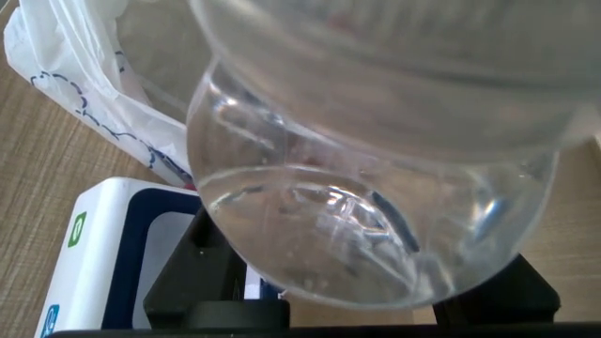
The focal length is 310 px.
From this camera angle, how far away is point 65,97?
0.621ft
